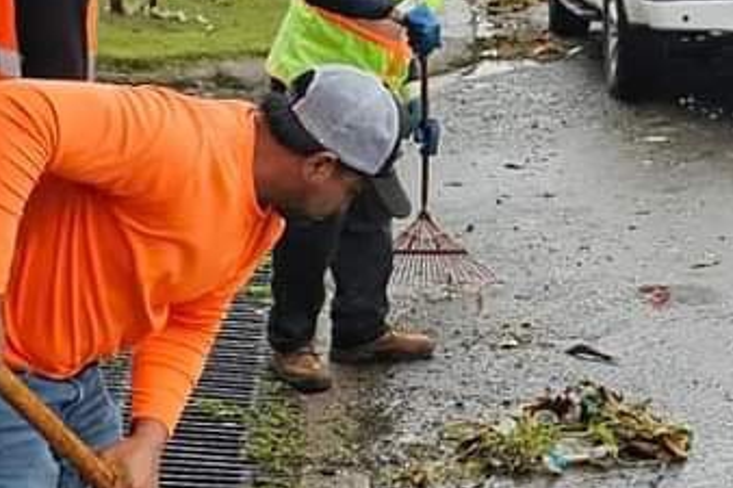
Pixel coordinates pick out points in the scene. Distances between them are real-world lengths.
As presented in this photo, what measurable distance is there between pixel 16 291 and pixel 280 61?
3.66 m

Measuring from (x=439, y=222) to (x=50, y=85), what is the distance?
6.60 metres

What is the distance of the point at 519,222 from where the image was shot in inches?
393

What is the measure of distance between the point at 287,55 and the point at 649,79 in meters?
6.33

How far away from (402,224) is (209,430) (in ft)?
10.5

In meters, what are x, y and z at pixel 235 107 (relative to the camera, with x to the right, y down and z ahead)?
(-0.22, -0.23, 3.72)

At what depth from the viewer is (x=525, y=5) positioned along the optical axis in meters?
18.7

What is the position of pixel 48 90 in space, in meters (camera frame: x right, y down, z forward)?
(-0.49, -0.24, 3.44)

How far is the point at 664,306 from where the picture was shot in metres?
8.36

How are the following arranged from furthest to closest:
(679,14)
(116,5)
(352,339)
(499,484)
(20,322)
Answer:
(116,5), (679,14), (352,339), (499,484), (20,322)

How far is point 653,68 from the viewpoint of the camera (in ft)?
43.1

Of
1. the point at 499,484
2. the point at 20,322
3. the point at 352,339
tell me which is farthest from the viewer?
the point at 352,339

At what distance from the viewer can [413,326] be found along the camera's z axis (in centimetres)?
816

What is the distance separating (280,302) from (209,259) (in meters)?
3.66

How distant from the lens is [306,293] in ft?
24.0

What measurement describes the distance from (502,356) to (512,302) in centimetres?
79

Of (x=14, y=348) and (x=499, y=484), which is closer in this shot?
(x=14, y=348)

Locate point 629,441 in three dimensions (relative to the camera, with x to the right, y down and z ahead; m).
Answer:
(0.80, 0.60, 6.58)

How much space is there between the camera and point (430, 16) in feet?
23.3

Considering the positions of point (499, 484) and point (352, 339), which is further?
point (352, 339)

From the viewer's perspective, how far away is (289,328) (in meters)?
7.31

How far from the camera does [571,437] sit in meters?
6.67
